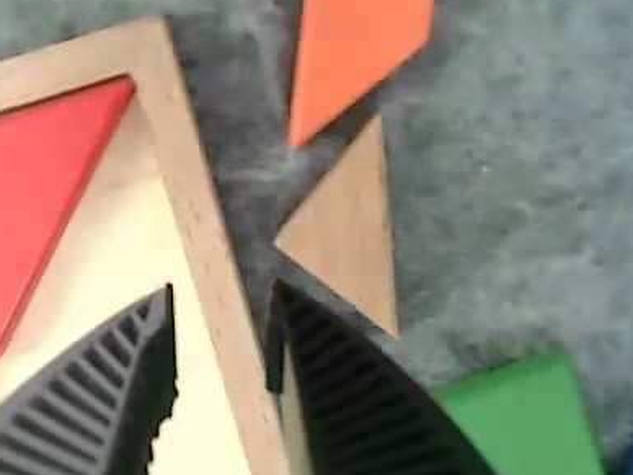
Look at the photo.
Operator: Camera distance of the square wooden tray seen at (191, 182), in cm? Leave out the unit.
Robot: 15.2
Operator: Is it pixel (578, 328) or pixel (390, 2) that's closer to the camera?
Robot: pixel (390, 2)
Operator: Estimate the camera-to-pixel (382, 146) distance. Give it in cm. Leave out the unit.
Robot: 16.1
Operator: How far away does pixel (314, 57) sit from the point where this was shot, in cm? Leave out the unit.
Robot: 15.3
